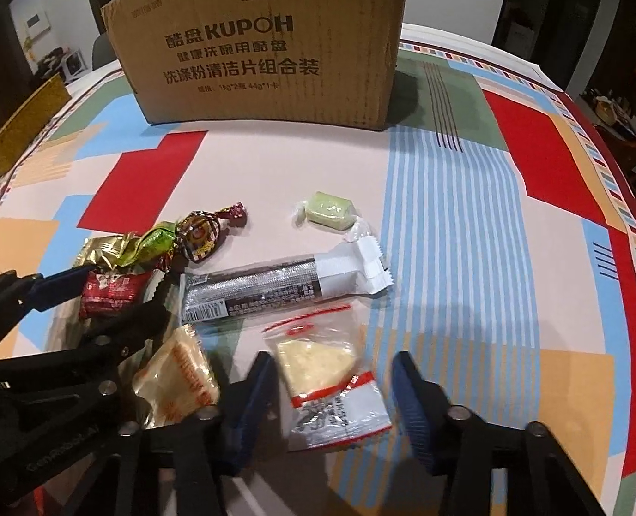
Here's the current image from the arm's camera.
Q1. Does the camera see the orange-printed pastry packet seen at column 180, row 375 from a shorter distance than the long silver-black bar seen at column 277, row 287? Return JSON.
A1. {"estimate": true}

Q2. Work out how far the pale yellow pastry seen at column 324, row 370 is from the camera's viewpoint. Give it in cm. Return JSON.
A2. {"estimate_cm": 11.1}

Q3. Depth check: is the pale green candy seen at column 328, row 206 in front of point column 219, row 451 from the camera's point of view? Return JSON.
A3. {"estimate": false}

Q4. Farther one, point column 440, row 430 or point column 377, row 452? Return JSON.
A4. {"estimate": "point column 377, row 452"}

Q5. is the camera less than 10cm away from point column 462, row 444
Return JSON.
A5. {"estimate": true}

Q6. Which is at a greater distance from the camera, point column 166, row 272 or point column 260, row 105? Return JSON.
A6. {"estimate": "point column 260, row 105"}

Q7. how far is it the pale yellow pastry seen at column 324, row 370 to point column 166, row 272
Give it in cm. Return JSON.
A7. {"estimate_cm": 9.6}

